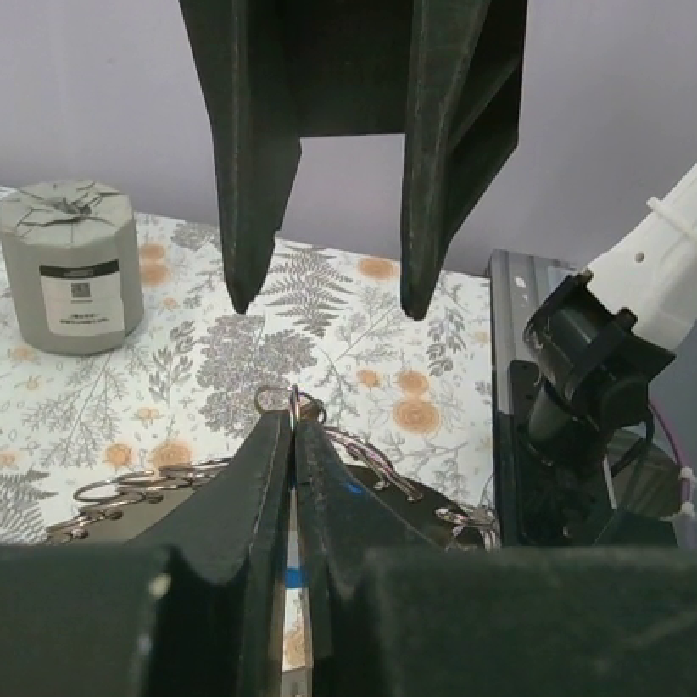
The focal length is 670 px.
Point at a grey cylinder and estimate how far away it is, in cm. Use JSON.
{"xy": [68, 239], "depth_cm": 50.8}
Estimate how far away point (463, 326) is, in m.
0.658
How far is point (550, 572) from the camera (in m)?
0.033
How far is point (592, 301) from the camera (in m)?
0.446
